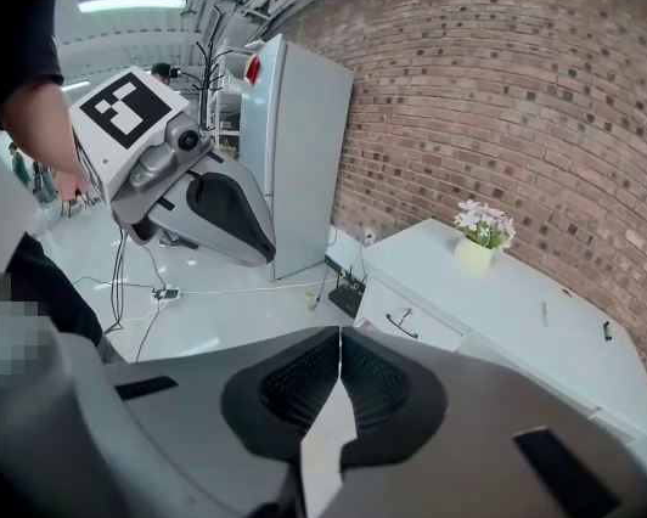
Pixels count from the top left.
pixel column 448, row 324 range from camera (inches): 16
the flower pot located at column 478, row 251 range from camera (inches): 18
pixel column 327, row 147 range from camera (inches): 42
